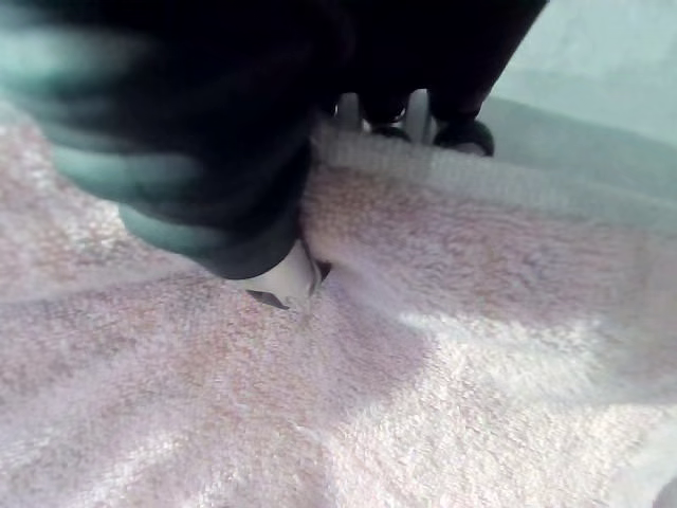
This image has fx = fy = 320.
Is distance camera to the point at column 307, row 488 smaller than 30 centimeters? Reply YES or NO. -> YES
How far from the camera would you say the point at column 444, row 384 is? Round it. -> Depth: 11 centimeters.
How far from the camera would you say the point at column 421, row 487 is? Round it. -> That's 12 centimeters.
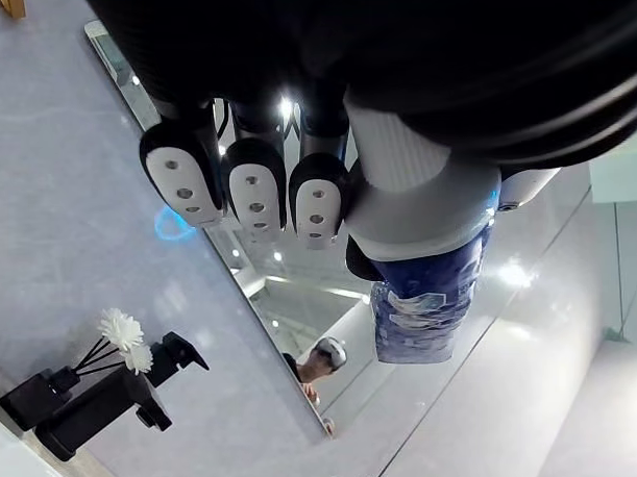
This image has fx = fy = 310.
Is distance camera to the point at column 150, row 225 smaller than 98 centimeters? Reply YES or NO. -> YES
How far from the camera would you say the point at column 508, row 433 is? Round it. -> Depth: 96 centimeters.
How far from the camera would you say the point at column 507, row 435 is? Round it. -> That's 96 centimeters.
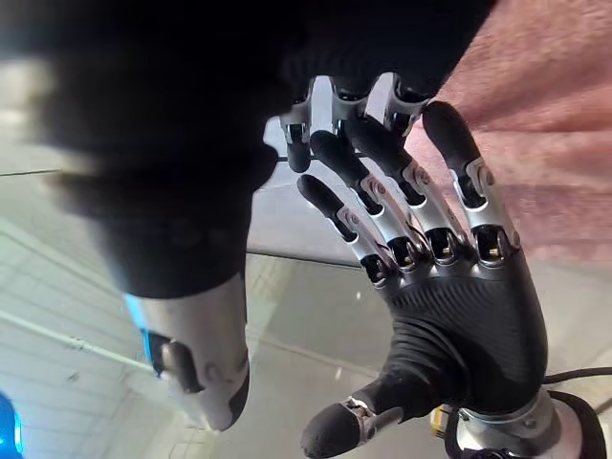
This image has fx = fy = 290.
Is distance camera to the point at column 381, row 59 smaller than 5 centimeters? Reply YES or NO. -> NO
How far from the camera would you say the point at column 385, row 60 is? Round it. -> Depth: 7 centimeters.
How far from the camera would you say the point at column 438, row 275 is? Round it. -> That's 17 centimeters.
